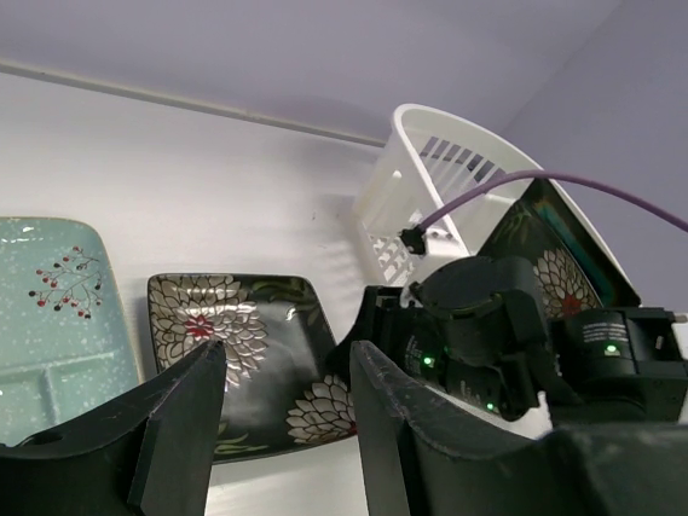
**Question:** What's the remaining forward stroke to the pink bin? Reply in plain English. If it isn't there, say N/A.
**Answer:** N/A

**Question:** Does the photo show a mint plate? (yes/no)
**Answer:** Yes

